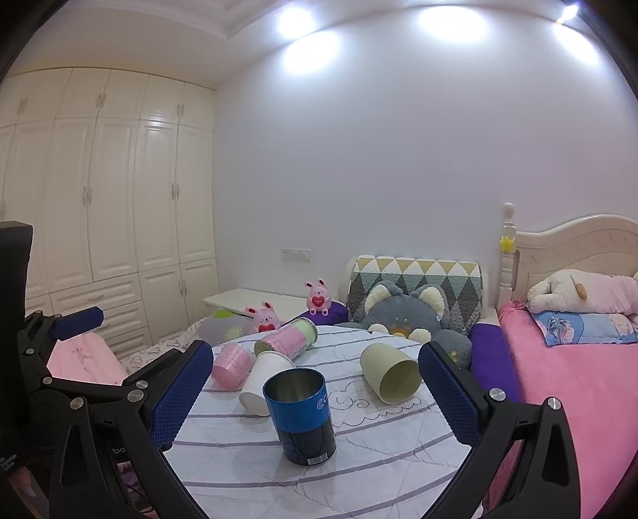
> What is the distance between the camera and the blue metal cup at (x=301, y=415)? Use a full sentence.
The camera is separated from the blue metal cup at (x=301, y=415) by 211 millimetres.
> Give me the range from the camera to the pink-and-green canister at (x=289, y=339). Use a full sentence.
Judging by eye, the pink-and-green canister at (x=289, y=339) is 465 millimetres from the camera.
> distance camera the grey cat cushion at (x=407, y=315)
Use a full sentence.
The image puts the grey cat cushion at (x=407, y=315) at a depth of 960 millimetres.
